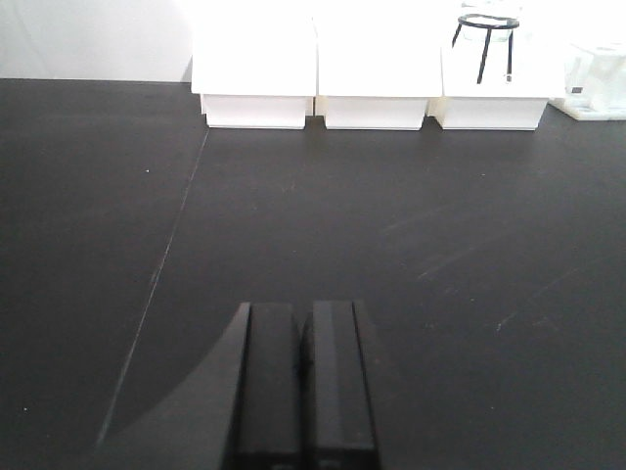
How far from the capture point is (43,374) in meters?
0.290

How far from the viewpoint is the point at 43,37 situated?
30.10 inches

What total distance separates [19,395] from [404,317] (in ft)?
0.799

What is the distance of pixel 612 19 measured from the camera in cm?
78.0

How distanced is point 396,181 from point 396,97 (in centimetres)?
14.3

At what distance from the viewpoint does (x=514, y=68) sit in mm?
676

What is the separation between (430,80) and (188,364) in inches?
18.40

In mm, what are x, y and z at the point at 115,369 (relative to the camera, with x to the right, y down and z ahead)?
(-111, 95, 295)

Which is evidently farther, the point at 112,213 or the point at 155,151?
the point at 155,151

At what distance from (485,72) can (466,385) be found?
48.7 cm

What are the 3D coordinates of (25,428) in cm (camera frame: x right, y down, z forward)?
(-14.6, 11.5, 26.0)

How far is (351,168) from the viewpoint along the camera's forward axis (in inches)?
21.41

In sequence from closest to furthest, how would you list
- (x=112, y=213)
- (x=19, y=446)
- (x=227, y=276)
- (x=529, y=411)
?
(x=19, y=446) < (x=529, y=411) < (x=227, y=276) < (x=112, y=213)

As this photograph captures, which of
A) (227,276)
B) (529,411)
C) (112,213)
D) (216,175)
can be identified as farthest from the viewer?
(216,175)

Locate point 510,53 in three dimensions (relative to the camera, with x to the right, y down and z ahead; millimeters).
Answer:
(287, -218, 664)

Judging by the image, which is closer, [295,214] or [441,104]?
[295,214]

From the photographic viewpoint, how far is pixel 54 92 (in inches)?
28.87

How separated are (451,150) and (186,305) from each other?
0.393 metres

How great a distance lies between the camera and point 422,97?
60.8cm

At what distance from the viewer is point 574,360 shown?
12.24 inches

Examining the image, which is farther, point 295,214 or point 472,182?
point 472,182

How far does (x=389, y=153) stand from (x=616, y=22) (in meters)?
0.511

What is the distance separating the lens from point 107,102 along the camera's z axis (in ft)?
2.316
